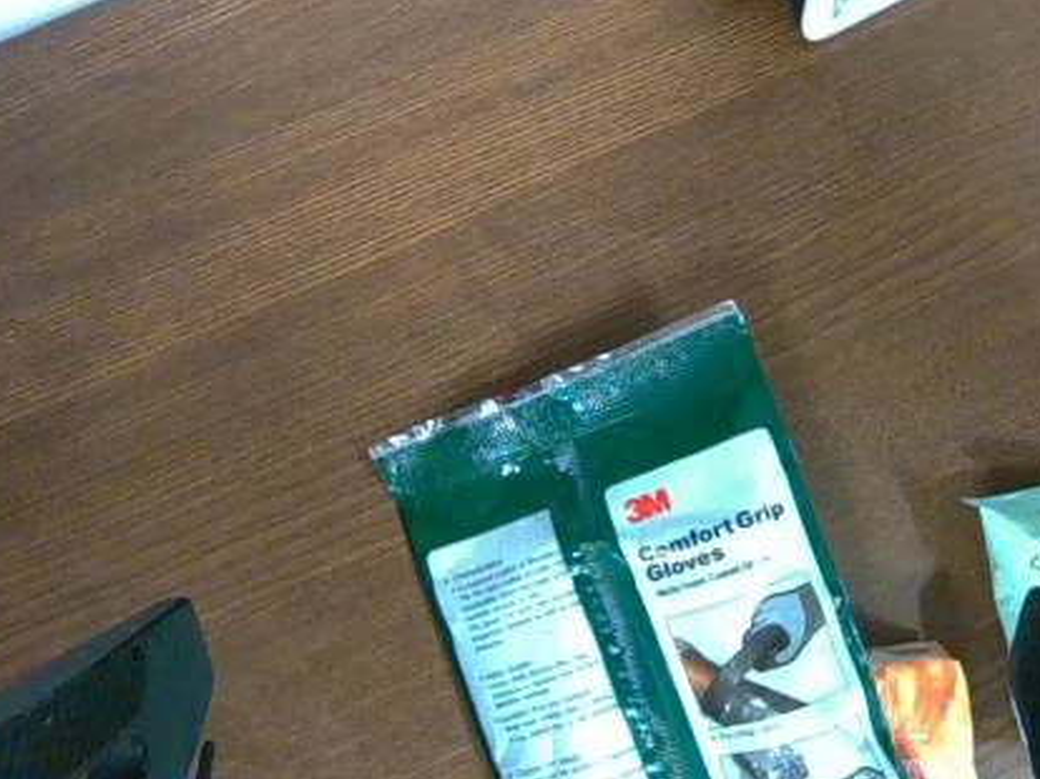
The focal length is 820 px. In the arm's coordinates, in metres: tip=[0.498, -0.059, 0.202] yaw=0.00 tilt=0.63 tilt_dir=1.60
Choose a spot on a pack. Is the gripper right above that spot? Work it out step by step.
Pack: at (639, 596)
Where the gripper would land: (621, 543)
Error right in the picture ≈ 0.007 m
Error up in the picture ≈ -0.017 m
Picture right, in the arm's axes = (cos(yaw), sin(yaw)) = (cos(0.00), sin(0.00)) = (1.000, 0.000)
Picture up, in the arm's axes = (-sin(yaw), cos(yaw)) = (0.000, 1.000)
Move = error right · picture right + error up · picture up = 0.007 · (1.000, 0.000) + (-0.017) · (0.000, 1.000) = (0.007, -0.017) m
New position = tip + move = (0.498, -0.059) + (0.007, -0.017) = (0.505, -0.076) m
Length of the move = √(0.007² + (-0.017)²) = 0.018 m
Lined up (within 0.02 m)? 0.018 < 0.02, so yes
